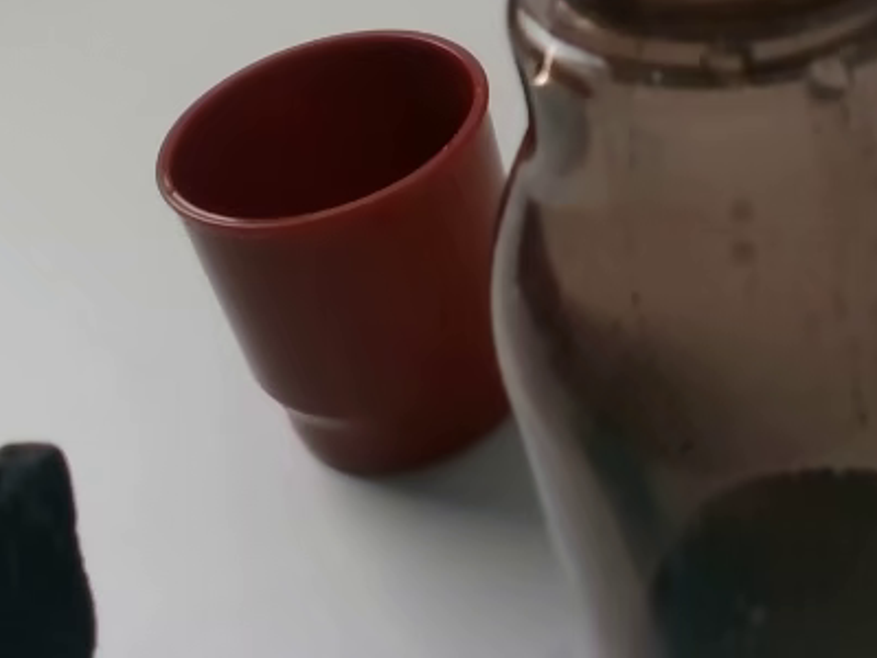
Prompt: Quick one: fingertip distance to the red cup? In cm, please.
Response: 25.6cm.

